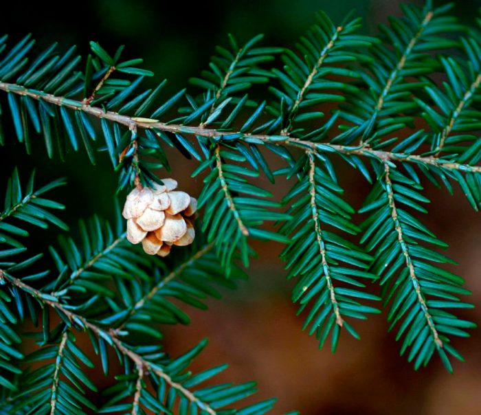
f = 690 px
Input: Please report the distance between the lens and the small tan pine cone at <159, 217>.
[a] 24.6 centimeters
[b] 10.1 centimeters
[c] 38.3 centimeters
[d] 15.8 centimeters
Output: d
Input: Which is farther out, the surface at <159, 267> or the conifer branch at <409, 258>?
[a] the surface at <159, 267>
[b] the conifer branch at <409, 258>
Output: a
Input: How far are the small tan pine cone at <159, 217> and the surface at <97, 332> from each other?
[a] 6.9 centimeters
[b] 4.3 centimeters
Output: b
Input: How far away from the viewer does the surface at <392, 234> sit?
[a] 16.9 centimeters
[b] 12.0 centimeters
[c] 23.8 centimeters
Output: a
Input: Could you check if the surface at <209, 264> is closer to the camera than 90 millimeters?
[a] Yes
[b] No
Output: b
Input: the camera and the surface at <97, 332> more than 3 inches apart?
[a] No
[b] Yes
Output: b
